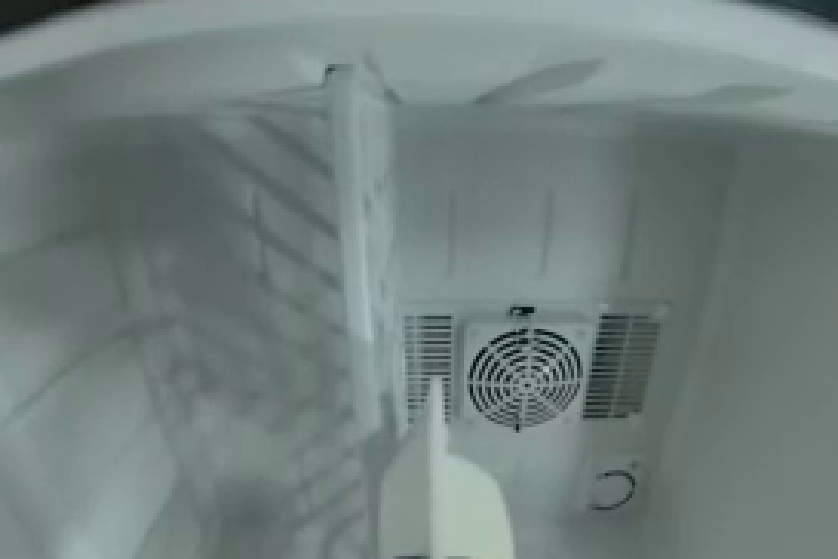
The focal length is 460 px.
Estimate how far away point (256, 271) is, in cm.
28.1
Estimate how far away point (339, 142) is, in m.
0.09
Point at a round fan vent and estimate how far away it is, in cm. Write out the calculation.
Position in the image: (526, 367)
Endpoints: (478, 412), (571, 342)
Size in the image = √((571 − 478)² + (412 − 342)²) = 116 px
Real size ≈ 8.2 cm
Depth = focal length × real size / size in the image = 460 × 8.2 / 116 = 32.5 cm
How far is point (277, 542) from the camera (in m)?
0.37
